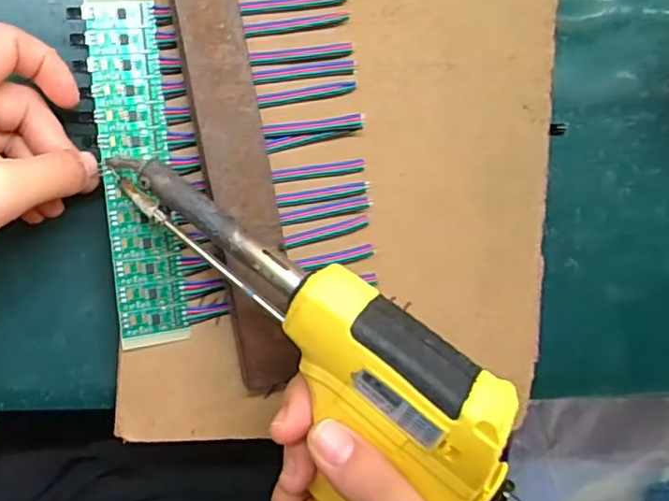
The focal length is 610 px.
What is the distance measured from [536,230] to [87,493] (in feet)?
1.04

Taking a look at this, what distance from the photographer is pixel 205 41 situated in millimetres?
263

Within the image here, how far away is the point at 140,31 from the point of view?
0.27 metres

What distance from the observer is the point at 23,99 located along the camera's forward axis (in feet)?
0.81

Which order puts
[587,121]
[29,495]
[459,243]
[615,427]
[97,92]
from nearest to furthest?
[97,92], [459,243], [587,121], [29,495], [615,427]

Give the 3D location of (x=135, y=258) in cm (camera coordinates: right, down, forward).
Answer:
(-9.4, 0.3, 27.5)

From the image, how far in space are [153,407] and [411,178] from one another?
0.563ft

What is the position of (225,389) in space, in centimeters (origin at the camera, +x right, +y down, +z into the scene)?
(-5.4, 6.6, 29.7)

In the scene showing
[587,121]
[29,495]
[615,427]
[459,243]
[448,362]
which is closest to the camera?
[448,362]

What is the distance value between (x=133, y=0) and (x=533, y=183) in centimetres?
22.5

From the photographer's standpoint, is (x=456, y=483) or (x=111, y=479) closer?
(x=456, y=483)

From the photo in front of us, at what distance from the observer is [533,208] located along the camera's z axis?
1.131 ft

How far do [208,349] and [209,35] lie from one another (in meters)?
0.15

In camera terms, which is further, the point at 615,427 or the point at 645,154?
the point at 615,427

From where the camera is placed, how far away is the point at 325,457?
223mm

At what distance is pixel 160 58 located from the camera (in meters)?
0.27

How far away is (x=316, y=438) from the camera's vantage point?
225 millimetres

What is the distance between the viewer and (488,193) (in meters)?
0.34

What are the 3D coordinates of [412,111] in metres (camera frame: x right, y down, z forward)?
(0.037, -0.073, 0.321)

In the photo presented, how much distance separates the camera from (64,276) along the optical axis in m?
0.28

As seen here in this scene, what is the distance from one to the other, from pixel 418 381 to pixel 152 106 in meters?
0.17

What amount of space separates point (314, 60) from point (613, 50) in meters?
0.18

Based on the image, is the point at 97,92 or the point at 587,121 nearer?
the point at 97,92
